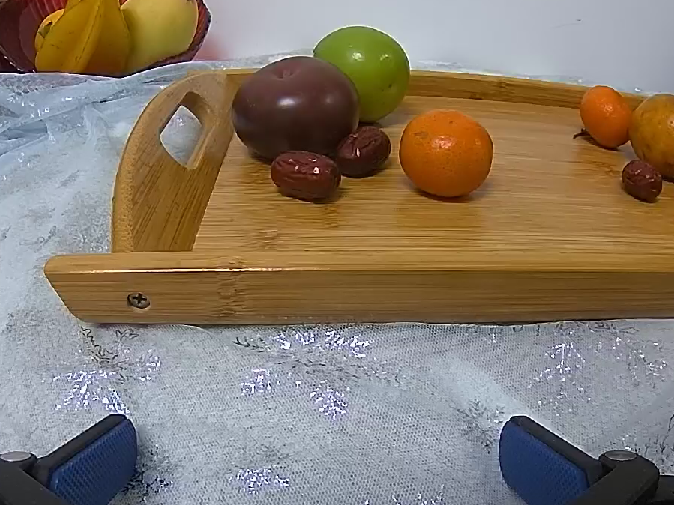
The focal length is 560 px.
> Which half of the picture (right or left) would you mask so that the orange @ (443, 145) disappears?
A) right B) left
A)
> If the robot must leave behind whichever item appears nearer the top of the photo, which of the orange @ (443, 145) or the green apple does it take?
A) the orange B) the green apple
A)
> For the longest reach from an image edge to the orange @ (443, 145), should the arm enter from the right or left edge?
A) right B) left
B)
